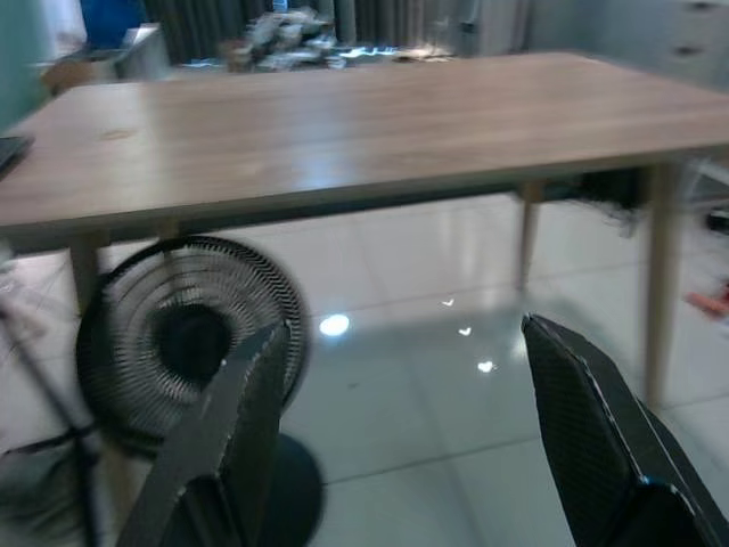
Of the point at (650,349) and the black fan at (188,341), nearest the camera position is the black fan at (188,341).
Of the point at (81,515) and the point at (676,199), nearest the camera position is the point at (676,199).
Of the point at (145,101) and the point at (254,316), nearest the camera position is the point at (254,316).
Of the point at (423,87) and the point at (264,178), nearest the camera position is the point at (264,178).
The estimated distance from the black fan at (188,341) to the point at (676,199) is 72 cm.
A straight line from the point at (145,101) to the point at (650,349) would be 99 cm long.
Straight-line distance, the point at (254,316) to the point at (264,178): 20 cm.
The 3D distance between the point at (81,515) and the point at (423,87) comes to 95 cm.
